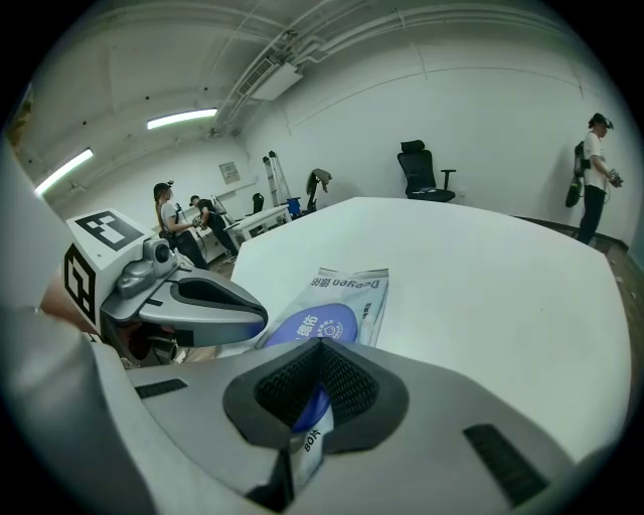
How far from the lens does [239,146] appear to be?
3013 mm

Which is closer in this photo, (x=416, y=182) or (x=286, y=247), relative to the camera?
(x=286, y=247)

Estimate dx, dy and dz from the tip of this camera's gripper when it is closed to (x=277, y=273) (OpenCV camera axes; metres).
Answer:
(-0.087, -0.030, 0.193)

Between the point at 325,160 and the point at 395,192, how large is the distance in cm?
133.8

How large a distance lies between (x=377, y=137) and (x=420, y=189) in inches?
38.54

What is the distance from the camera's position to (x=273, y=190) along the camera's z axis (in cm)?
325.5

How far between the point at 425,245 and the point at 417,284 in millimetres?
105

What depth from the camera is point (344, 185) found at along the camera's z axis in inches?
98.35

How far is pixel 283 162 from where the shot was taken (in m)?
2.850

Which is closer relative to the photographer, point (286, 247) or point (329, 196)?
point (286, 247)

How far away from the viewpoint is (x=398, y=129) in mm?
1543

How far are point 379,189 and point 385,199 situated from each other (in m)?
1.965

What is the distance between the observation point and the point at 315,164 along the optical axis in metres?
2.534

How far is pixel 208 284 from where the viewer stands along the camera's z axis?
13.4 centimetres

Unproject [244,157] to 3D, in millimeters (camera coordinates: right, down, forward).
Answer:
(-2049, -2693, 3173)

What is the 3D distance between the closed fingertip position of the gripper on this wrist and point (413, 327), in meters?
0.099

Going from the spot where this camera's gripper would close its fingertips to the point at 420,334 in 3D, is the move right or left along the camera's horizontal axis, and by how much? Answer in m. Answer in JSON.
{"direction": "right", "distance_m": 0.099}

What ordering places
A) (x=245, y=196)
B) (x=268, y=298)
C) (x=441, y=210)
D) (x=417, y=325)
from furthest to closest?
(x=245, y=196) → (x=441, y=210) → (x=268, y=298) → (x=417, y=325)

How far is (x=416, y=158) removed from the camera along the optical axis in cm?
157.3

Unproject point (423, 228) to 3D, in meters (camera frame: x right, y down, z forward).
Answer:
(0.218, -0.073, 0.293)

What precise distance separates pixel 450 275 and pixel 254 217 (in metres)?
1.643

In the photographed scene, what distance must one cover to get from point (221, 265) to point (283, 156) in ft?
8.671

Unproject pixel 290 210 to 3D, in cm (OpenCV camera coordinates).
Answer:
(-53.4, -81.9, 231.8)

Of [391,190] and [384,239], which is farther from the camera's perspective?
[391,190]

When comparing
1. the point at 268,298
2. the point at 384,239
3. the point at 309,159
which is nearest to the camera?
the point at 268,298

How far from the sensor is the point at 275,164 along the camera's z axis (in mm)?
2868

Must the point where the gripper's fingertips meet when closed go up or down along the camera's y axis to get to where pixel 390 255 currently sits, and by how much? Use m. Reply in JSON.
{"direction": "up", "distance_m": 0.063}
